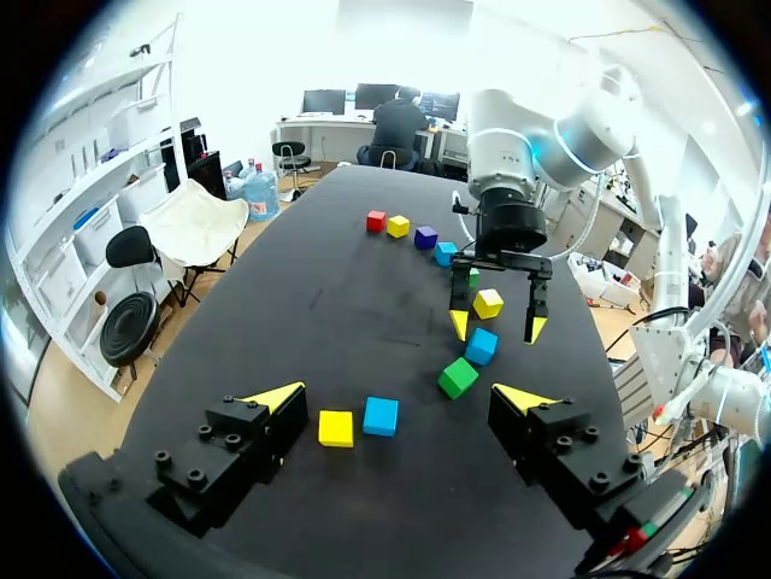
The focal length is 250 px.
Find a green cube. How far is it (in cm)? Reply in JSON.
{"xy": [459, 374], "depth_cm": 26.0}
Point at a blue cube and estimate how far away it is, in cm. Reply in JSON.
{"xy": [381, 413], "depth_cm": 22.1}
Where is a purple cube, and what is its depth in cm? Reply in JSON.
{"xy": [427, 238], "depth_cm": 45.3}
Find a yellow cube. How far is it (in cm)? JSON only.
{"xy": [335, 425], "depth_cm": 20.7}
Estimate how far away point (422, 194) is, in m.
0.666
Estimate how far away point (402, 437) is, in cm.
23.1
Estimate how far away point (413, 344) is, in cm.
31.7
